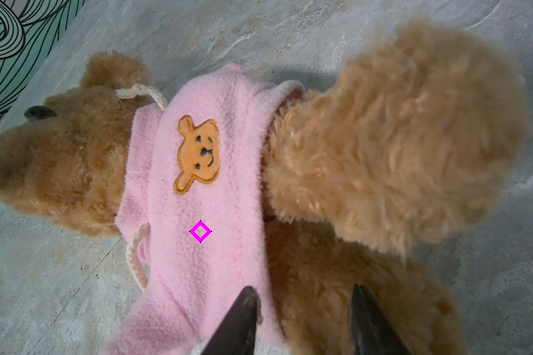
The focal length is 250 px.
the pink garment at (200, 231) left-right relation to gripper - Left
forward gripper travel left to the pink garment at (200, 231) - 0.04 m
